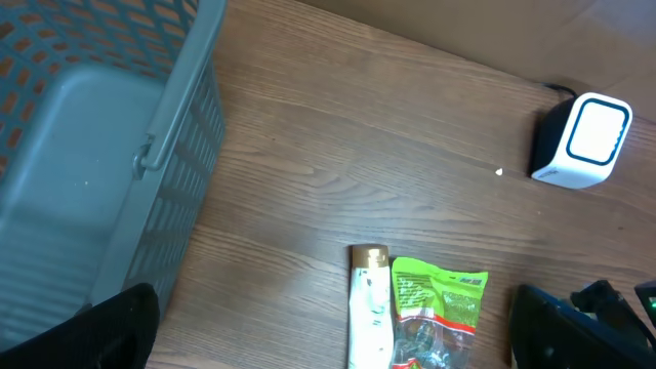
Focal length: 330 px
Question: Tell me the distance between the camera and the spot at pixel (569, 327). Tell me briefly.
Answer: About 6.9 centimetres from the camera.

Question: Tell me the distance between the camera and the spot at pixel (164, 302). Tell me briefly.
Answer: About 40.5 centimetres from the camera.

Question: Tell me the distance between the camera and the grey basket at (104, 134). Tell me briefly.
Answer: About 43.9 centimetres from the camera.

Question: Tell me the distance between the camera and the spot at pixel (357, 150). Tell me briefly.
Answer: About 50.0 centimetres from the camera.

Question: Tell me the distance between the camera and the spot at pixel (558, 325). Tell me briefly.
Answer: About 7.0 centimetres from the camera.

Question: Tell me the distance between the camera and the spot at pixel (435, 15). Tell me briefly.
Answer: About 48.7 centimetres from the camera.

